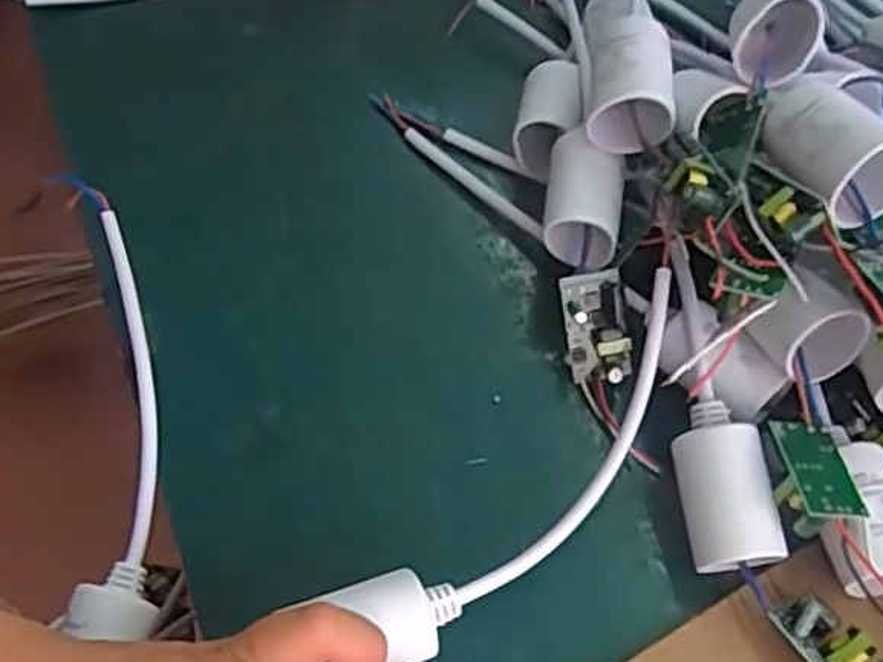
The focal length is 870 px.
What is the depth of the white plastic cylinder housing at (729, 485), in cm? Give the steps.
Endpoints: (706, 395), (743, 569)
Physical span ≈ 5.7 cm
Span in pixels = √((743 − 706)² + (569 − 395)²) = 178 px
Depth = focal length × physical span ÷ span in pixels = 870 × 5.7 ÷ 178 = 27.9 cm
